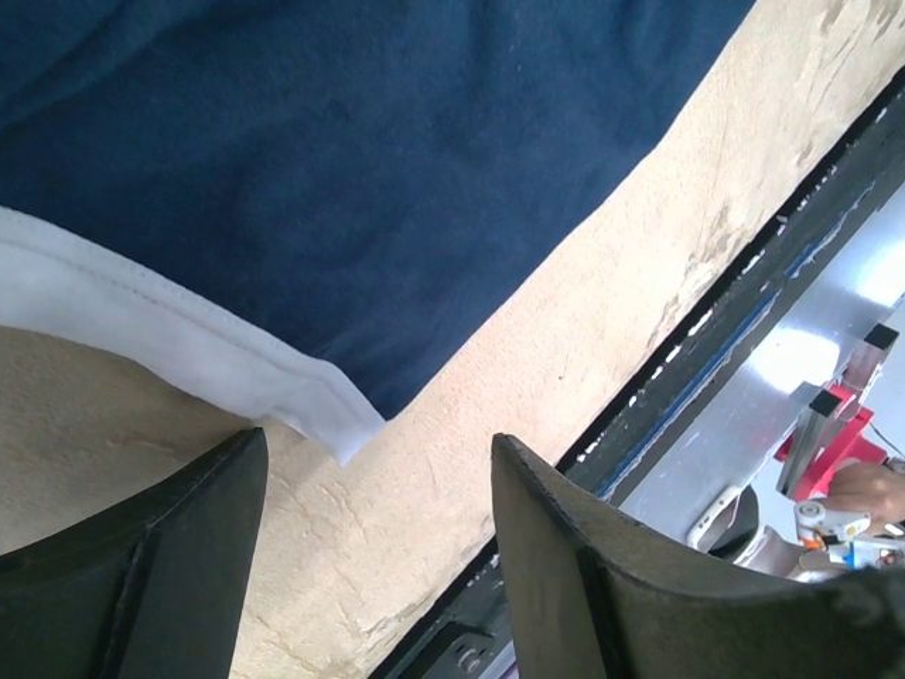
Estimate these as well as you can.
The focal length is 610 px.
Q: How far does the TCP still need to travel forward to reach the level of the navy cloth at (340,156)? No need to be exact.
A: 0.02 metres
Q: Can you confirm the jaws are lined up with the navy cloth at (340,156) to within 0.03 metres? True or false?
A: false
